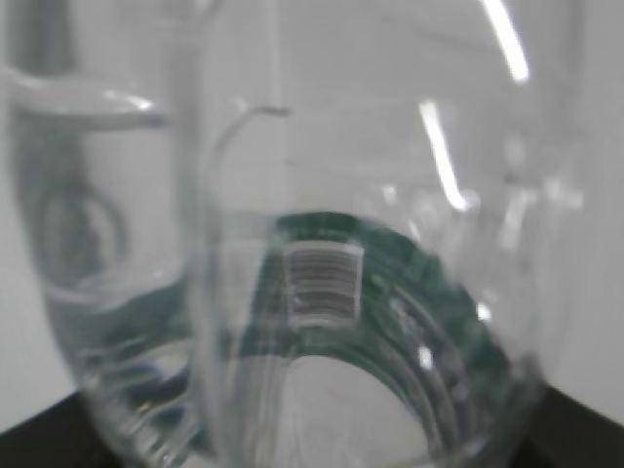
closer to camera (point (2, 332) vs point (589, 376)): point (589, 376)
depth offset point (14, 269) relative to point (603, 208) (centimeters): 7.0
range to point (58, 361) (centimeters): 34.3
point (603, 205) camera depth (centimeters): 24.5
